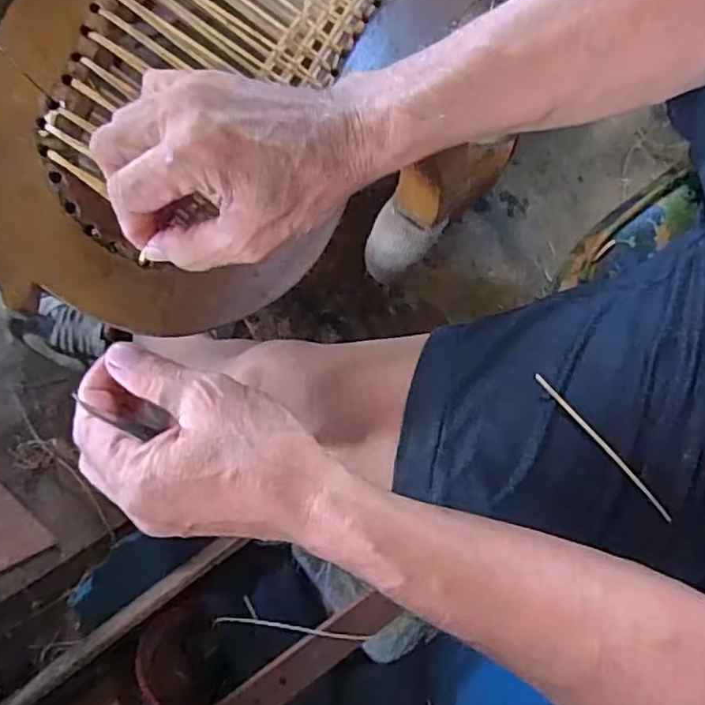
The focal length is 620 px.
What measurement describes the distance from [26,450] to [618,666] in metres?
0.809

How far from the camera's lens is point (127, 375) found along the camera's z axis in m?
0.318

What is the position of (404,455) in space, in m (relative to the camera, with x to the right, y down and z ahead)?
(0.035, 0.065, 0.402)

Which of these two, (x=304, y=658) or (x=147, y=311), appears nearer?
(x=147, y=311)

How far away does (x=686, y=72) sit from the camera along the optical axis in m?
0.295

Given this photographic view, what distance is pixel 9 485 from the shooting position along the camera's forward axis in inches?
33.65

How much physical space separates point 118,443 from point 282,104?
0.585 feet

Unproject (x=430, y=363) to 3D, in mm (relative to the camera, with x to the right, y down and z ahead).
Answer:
(55, 6, 425)

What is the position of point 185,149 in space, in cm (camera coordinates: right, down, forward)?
(-7.3, -9.1, 27.3)

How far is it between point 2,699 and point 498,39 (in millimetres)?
839

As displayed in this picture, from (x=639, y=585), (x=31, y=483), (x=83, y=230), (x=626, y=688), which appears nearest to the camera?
(x=626, y=688)

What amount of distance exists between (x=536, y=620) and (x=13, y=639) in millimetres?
796

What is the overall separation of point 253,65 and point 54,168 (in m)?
0.128

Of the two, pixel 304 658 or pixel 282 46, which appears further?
pixel 304 658

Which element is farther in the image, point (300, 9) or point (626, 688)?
point (300, 9)

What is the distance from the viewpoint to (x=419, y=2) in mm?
405

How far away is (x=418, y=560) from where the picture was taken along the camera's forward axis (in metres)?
0.279

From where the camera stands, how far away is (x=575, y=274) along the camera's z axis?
0.516 m

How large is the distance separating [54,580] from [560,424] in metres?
0.780

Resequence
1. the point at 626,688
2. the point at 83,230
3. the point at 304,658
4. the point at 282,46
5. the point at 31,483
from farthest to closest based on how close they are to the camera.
the point at 31,483 > the point at 304,658 > the point at 282,46 > the point at 83,230 > the point at 626,688

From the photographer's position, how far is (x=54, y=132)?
33.1cm

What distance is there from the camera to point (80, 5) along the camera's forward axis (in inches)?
13.34

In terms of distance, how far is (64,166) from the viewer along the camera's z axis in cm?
33.3
